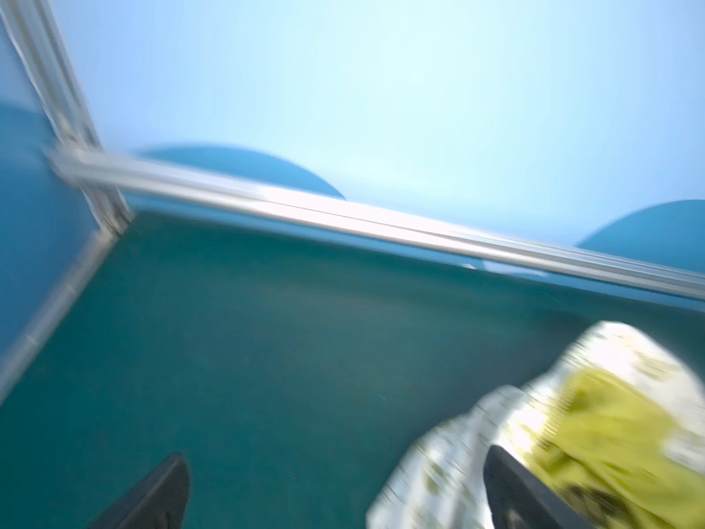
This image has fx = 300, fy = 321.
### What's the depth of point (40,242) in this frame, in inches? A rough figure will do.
13 inches or so.

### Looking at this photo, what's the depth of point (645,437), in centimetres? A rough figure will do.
Close to 29 centimetres.

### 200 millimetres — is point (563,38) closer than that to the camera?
no

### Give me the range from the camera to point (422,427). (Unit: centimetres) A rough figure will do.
About 33 centimetres.

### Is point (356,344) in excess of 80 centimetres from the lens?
no

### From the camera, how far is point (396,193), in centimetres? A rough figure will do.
It's about 45 centimetres away.

